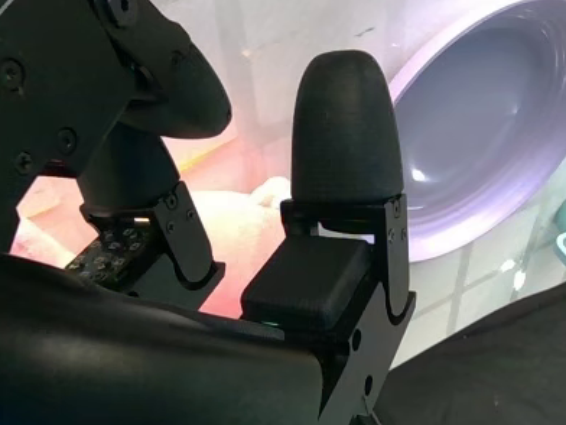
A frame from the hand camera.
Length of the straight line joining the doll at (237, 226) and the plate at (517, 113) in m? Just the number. 0.237
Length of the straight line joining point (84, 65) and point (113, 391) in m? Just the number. 0.047
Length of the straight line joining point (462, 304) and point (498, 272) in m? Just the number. 0.047
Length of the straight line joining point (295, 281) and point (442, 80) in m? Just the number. 0.248
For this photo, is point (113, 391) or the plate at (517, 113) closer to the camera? point (113, 391)
